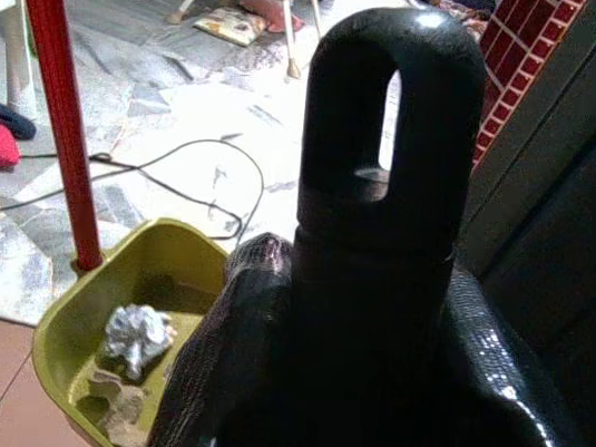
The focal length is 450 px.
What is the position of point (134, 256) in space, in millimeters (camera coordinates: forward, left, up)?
(545, 196, -40)

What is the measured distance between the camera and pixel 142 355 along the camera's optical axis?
54.5 cm

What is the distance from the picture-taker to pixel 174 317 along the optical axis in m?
0.599

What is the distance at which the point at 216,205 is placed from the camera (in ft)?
4.262

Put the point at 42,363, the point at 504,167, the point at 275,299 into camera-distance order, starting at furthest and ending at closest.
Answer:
1. the point at 504,167
2. the point at 42,363
3. the point at 275,299

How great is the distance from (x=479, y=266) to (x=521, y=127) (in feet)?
0.777

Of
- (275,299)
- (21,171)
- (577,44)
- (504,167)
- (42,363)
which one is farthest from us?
(21,171)

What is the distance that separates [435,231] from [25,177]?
4.382ft

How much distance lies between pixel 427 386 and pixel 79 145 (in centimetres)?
41.8

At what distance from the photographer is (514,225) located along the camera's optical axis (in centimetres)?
66.2

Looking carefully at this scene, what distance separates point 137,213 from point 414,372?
1.212 metres

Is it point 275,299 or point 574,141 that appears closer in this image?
point 275,299

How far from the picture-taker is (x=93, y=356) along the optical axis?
538 millimetres

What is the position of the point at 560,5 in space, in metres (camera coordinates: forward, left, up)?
(0.497, -0.288, 0.239)

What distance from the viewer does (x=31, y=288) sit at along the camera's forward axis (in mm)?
945

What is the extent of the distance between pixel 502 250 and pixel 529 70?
0.888 feet

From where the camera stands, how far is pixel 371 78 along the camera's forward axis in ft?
0.203

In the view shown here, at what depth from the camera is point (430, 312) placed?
0.195ft

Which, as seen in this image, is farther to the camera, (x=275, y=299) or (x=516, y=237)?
(x=516, y=237)

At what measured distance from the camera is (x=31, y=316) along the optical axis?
0.900 meters

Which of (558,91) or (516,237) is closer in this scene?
(558,91)

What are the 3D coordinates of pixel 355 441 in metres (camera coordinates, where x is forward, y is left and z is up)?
(0.063, -0.008, -0.031)
